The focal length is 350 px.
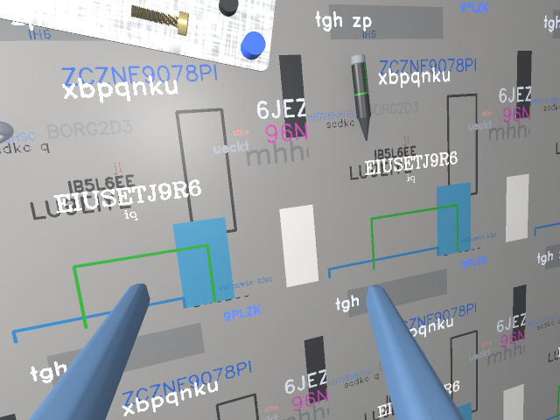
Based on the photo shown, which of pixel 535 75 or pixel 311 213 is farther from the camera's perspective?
pixel 535 75

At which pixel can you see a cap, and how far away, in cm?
(253, 45), 33.0 cm

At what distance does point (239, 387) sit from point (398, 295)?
21.8cm

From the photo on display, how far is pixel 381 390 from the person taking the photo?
451mm

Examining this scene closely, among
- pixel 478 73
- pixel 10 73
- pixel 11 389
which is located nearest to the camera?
pixel 10 73

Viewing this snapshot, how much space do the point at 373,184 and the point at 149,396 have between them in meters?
0.333

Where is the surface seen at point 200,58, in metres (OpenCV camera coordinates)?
(-0.075, -0.144, 0.334)

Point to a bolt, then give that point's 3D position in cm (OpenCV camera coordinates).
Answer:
(162,18), at (-10.3, -16.7, 30.9)

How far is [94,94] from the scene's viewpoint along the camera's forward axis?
0.315 metres

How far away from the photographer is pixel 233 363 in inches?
15.25

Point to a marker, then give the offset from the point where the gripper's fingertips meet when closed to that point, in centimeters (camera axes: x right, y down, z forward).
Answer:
(361,92), offset (9.3, -15.0, 26.6)

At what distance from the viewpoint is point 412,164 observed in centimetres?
42.0

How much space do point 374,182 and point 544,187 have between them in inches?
10.53

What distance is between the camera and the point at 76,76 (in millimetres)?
309

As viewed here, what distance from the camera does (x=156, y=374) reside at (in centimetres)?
36.4

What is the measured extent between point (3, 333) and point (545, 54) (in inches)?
26.91

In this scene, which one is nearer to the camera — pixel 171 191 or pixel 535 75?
pixel 171 191

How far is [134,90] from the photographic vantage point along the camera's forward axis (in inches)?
12.74

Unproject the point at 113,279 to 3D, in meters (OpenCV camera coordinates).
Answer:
(-0.160, 0.067, 0.340)

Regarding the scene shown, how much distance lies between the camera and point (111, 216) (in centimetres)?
33.2
